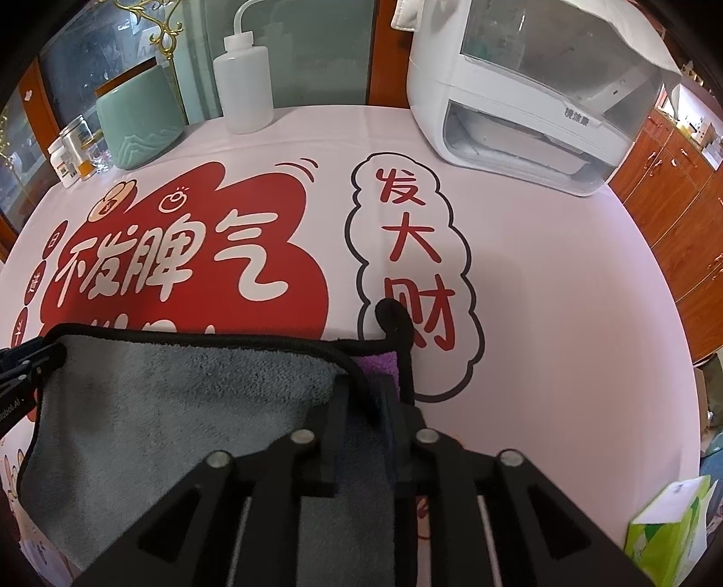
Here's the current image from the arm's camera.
depth of the point at <583, 268>	19 centimeters.
3D dist the point at <583, 268> to the point at <282, 309>	26 centimeters.
the point at <252, 246> depth estimate	18 centimeters.
the point at <221, 298> z distance from camera	16 centimeters.
